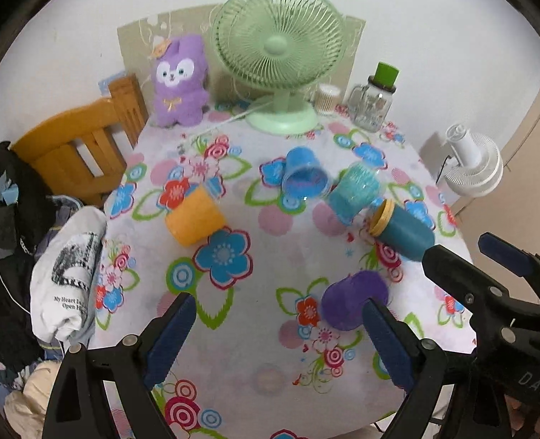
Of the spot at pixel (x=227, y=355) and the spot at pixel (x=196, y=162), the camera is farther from the spot at pixel (x=196, y=162).
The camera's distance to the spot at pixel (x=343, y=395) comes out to 8.1 inches.
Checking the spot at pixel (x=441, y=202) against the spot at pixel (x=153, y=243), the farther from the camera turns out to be the spot at pixel (x=441, y=202).
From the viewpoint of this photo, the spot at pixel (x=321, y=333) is 9.9 inches away.
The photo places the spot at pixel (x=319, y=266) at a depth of 11.9 inches.
